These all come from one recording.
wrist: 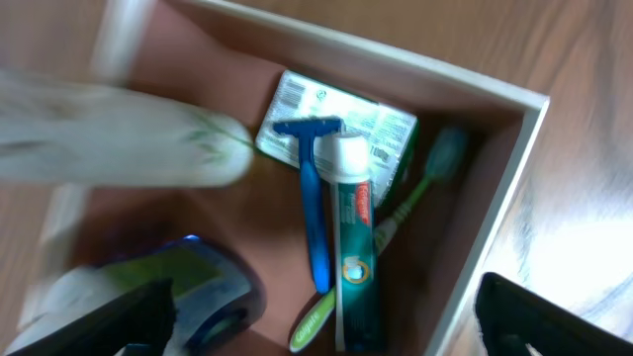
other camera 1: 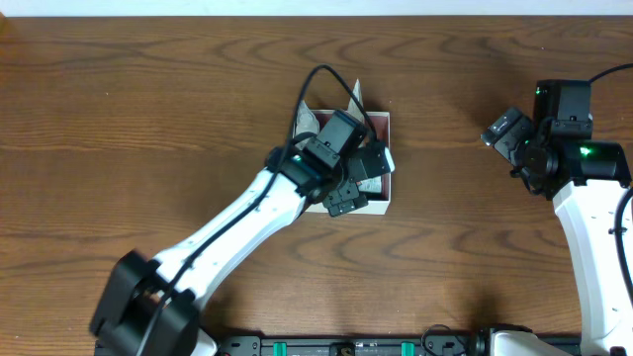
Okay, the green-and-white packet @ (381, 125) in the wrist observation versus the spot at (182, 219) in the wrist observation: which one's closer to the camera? green-and-white packet @ (381, 125) in the wrist observation
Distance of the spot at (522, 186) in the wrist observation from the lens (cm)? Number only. 19.3
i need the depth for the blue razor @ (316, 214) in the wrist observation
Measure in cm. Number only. 19.8
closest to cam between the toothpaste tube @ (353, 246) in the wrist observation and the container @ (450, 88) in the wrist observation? container
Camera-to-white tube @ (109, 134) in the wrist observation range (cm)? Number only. 11.0
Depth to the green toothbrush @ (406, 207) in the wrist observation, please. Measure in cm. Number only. 20.5
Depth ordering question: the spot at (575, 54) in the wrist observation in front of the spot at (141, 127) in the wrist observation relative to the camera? No
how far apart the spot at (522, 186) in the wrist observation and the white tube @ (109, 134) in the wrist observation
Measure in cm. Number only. 21.4
